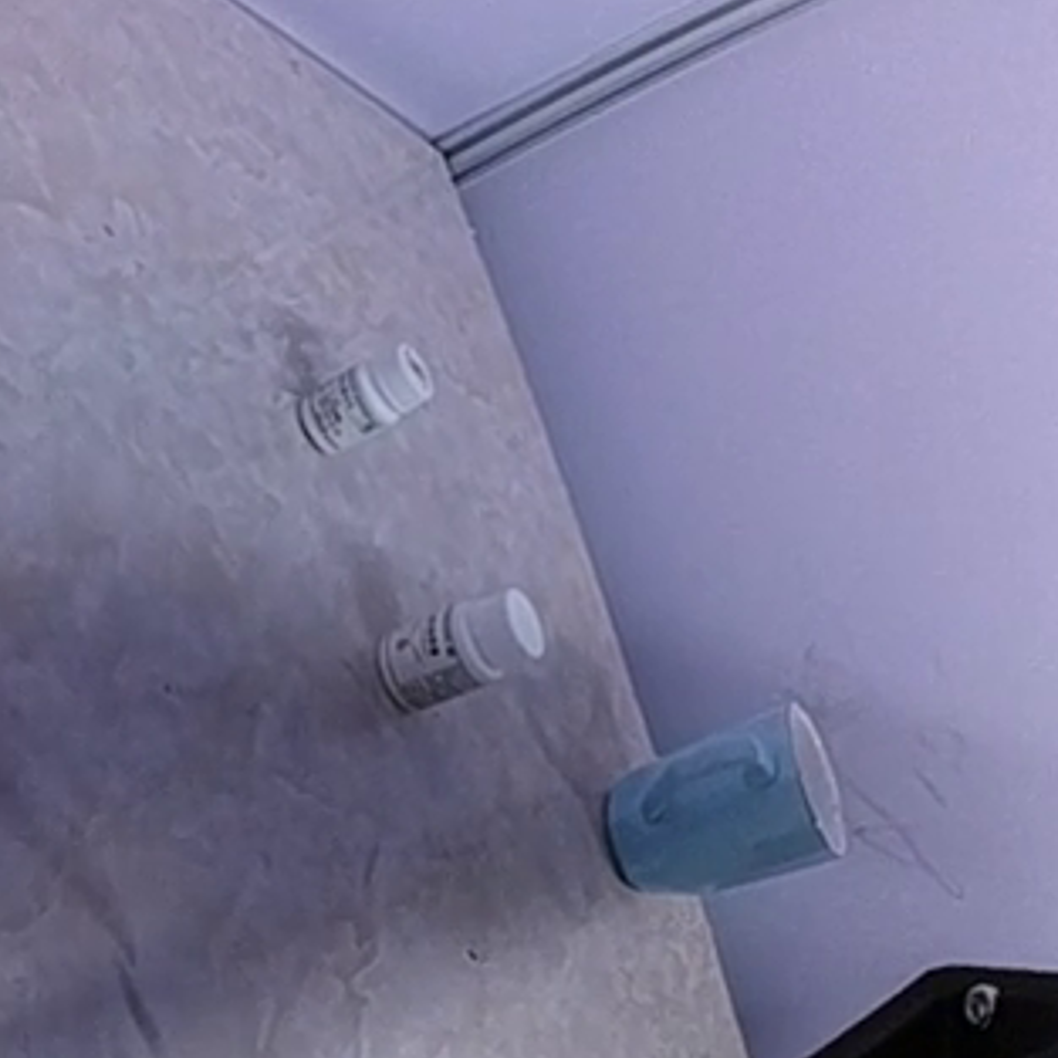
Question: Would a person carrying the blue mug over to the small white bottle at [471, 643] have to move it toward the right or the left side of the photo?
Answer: left

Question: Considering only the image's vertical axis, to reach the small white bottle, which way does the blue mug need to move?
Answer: up

